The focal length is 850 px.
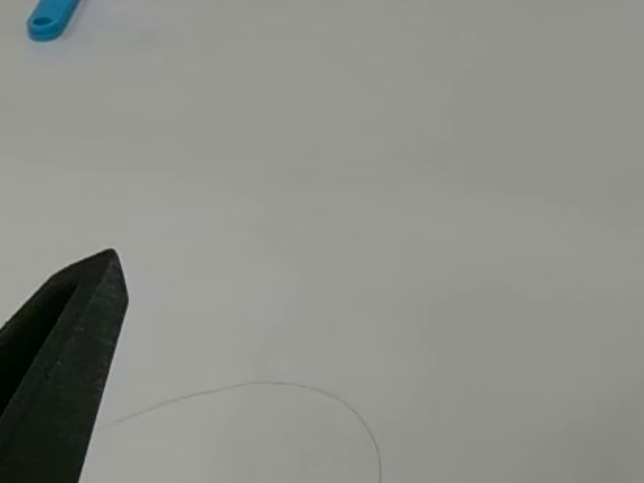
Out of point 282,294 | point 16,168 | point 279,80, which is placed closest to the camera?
point 282,294

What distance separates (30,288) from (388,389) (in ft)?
0.467

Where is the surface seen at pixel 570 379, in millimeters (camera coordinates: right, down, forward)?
(86, 47, 284)

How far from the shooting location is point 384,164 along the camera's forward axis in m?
0.387

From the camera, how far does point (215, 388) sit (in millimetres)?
287

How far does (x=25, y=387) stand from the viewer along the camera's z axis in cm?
9.9

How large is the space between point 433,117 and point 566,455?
204 mm

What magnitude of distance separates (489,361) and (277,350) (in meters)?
0.075

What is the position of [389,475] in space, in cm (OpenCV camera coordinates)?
(2.1, 7.2, 25.7)

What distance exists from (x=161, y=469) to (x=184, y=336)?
0.057 m

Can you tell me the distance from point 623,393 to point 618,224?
0.095m

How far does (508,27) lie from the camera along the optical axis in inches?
19.39

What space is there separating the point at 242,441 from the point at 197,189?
0.140 meters

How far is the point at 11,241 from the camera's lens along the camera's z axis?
0.352m

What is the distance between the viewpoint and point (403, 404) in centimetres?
27.9

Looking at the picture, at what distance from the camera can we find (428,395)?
0.281 m

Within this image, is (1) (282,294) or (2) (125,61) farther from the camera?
(2) (125,61)

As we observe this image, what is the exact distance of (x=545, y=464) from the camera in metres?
0.257

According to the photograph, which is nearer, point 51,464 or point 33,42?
point 51,464

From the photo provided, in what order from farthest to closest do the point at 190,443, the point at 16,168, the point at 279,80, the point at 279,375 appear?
the point at 279,80 > the point at 16,168 > the point at 279,375 > the point at 190,443

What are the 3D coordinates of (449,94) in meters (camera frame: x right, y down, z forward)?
(0.066, -0.074, 0.435)

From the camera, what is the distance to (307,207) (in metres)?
0.364

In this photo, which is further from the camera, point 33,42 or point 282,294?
point 33,42
